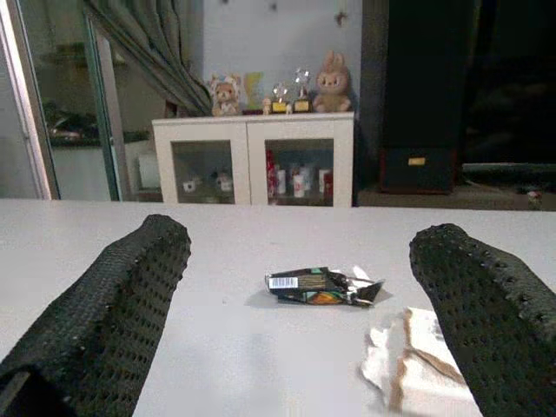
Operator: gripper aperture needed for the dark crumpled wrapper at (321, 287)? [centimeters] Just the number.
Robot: 4.0
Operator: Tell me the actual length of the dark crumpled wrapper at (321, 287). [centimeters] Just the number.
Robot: 12.1
